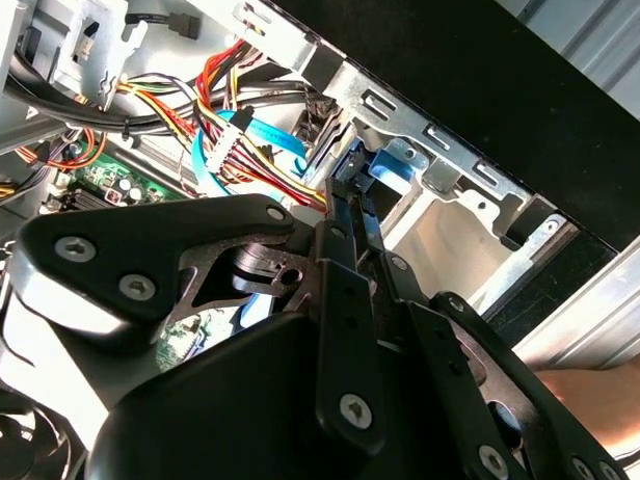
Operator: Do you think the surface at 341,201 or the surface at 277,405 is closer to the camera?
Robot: surface at 277,405
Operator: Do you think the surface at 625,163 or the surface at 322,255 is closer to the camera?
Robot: surface at 322,255
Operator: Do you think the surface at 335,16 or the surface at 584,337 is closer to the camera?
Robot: surface at 335,16
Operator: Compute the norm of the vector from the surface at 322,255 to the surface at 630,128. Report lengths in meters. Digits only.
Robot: 0.110
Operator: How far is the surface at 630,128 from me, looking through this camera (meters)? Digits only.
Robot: 0.132
